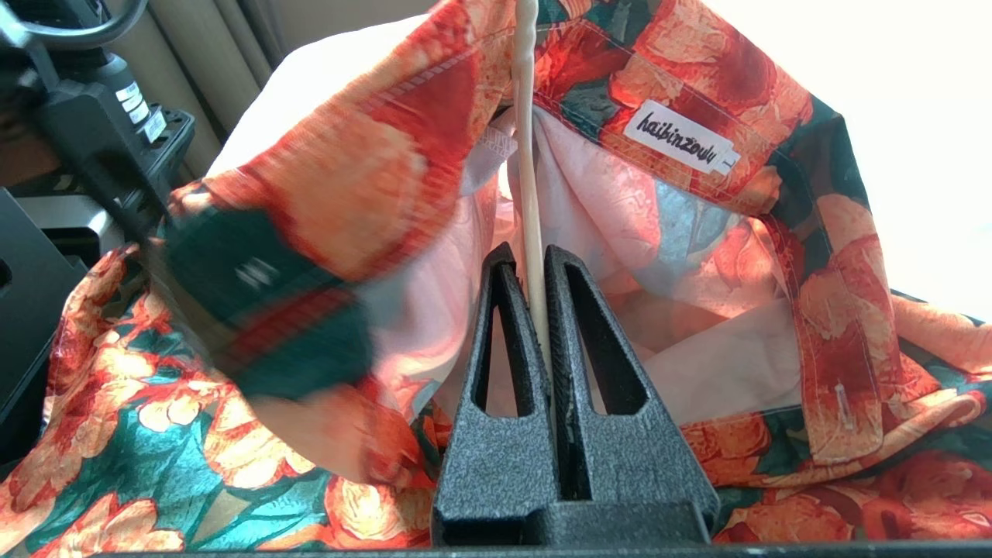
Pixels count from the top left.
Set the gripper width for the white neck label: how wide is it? 1.2 cm
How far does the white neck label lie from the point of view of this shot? 15.6 cm
